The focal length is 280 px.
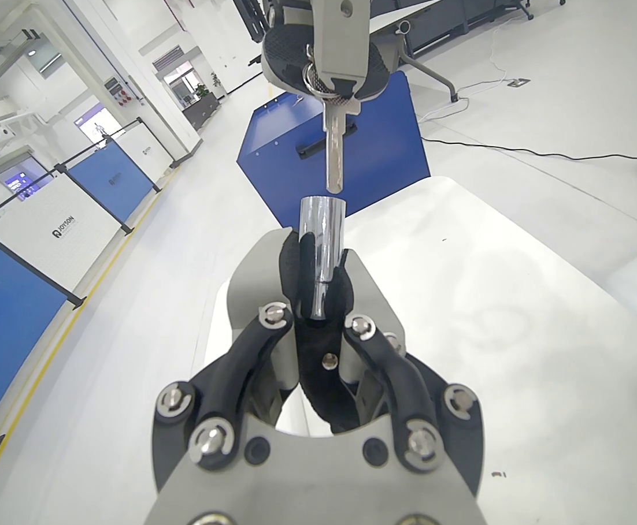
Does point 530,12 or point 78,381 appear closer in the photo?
point 78,381

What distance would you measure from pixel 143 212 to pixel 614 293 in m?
5.229

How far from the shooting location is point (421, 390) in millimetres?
71

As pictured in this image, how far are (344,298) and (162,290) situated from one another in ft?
8.051

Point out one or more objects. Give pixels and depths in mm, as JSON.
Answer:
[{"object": "lock", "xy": [322, 226], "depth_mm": 114}, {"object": "key", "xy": [334, 155], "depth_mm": 125}]

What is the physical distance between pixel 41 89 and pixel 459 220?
22.675ft

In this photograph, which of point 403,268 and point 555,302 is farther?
point 403,268

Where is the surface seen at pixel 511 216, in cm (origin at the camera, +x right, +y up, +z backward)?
(85.3, 20.1, -118.9)

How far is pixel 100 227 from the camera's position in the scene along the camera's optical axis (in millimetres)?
3537

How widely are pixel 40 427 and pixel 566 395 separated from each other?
2.698 metres

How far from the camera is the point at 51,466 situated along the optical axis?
138.6 cm

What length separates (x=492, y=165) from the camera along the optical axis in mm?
1471

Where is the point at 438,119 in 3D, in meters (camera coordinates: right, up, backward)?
(0.945, 1.128, -2.114)

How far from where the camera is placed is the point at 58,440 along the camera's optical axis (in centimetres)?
150.8

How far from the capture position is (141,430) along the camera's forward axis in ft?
4.233

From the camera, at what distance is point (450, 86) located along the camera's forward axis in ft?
6.868

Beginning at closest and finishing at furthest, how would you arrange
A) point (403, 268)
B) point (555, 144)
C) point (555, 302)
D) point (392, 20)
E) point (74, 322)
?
point (555, 302)
point (403, 268)
point (555, 144)
point (392, 20)
point (74, 322)

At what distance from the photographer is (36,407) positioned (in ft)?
6.137
